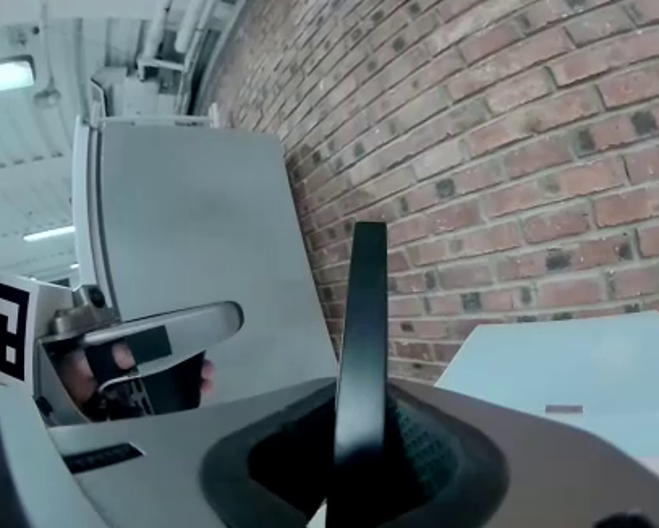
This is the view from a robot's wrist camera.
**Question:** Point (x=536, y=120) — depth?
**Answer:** 286 mm.

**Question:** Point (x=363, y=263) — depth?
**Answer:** 108 mm.

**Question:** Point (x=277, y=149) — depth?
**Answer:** 733 mm.

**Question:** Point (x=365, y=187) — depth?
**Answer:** 612 mm.

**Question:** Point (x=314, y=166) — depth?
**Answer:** 752 mm.

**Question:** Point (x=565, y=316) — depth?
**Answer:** 315 mm.

